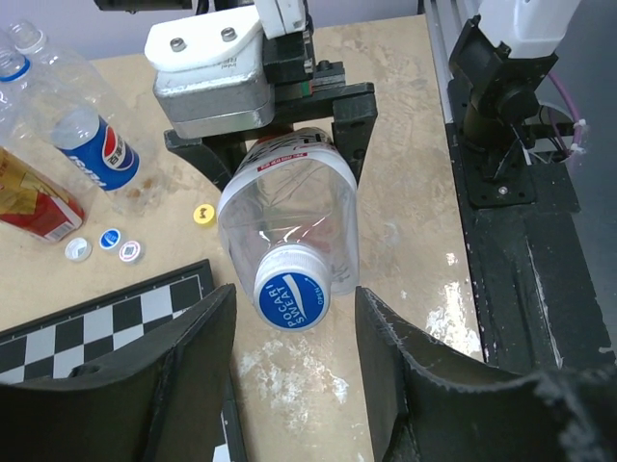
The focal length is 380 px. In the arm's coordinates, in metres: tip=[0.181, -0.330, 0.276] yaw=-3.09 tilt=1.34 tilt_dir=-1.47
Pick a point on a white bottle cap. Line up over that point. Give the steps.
White bottle cap: at (292, 279)
Where the gripper would land: (293, 295)
Offset right in the image: about 0.002 m
Offset up in the image: about 0.003 m
Image right, in the arm's axes = (cos(yaw), sin(yaw)) = (cos(-3.09), sin(-3.09)) = (-0.999, -0.052)
Image up, in the arm's axes = (-sin(yaw), cos(yaw)) = (0.052, -0.999)
Move = offset right * image right + offset up * image up = 0.002 * (-0.999, -0.052) + 0.003 * (0.052, -0.999) = (-0.002, -0.003) m
New position = tip + move = (0.181, -0.330) + (-0.002, -0.003) = (0.179, -0.333) m
Distance to move = sqrt((-0.002)^2 + (-0.003)^2) = 0.004 m
Lined up before moving (within 0.02 m)? 0.004 < 0.02, so yes
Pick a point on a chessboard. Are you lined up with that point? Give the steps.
Chessboard: at (54, 344)
Where the gripper would land: (293, 295)
Offset right in the image: about -0.337 m
Offset up in the image: about 0.044 m (measured in the arm's xy plane; from this camera angle, the point appears below the landing spot)
Image right, in the arm's axes = (cos(yaw), sin(yaw)) = (cos(-3.09), sin(-3.09)) = (-0.999, -0.052)
Image up, in the arm's axes = (-sin(yaw), cos(yaw)) = (0.052, -0.999)
Move = offset right * image right + offset up * image up = -0.337 * (-0.999, -0.052) + 0.044 * (0.052, -0.999) = (0.339, -0.026) m
New position = tip + move = (0.181, -0.330) + (0.339, -0.026) = (0.520, -0.356) m
Distance to move = sqrt(0.339^2 + (-0.026)^2) = 0.340 m
Lined up (within 0.02 m)? 0.340 >= 0.02, so no
